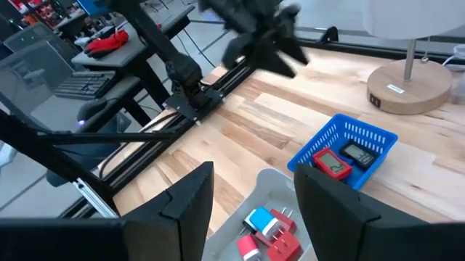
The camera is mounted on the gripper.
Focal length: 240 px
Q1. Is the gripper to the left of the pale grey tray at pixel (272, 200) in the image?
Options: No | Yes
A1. Yes

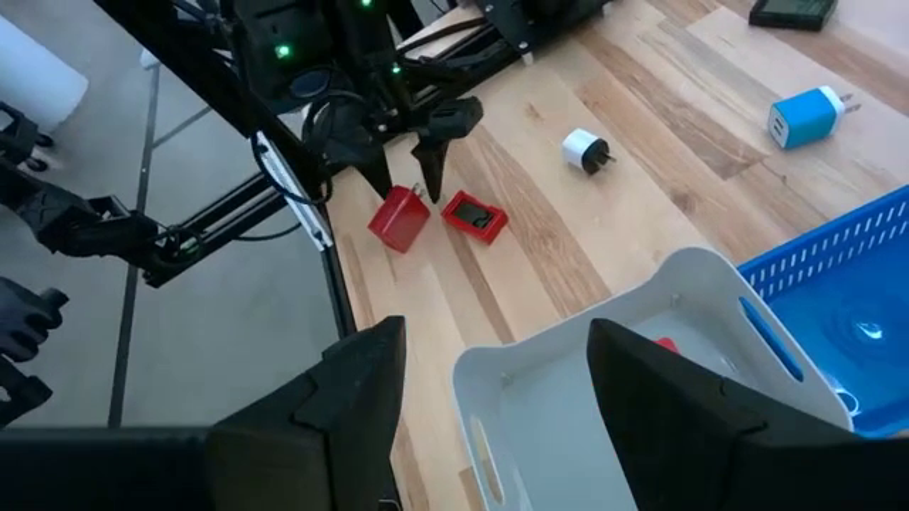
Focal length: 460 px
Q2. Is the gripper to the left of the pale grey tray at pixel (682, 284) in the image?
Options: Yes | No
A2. Yes

